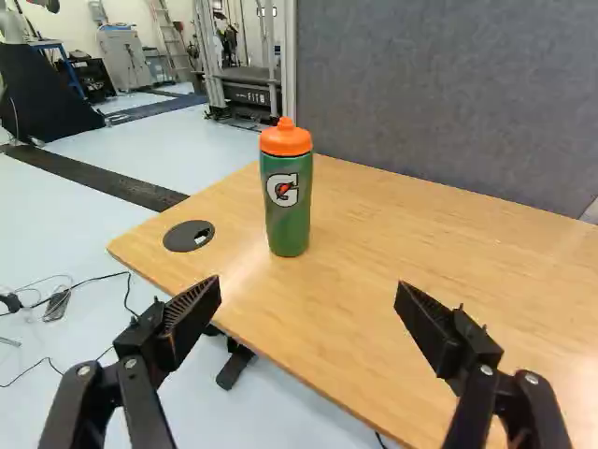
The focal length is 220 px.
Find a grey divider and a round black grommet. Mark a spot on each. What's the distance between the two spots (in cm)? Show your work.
Grey divider: pixel (448, 93), depth ≈ 52.5 cm
Round black grommet: pixel (189, 236), depth ≈ 43.3 cm
Offset in the image plane ≈ 66.5 cm
Depth offset = 52.5 - 43.3 = 9.2 cm
Straight-line distance = sqrt(offset in the image plane^2 + depth offset^2) = sqrt(66.5^2 + 9.2^2) = 67.1 cm
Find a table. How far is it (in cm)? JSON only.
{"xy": [403, 224], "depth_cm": 48.0}
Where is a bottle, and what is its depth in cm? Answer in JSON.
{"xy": [287, 201], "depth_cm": 31.8}
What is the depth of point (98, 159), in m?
2.409
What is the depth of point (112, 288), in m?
1.183
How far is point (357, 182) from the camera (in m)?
0.614
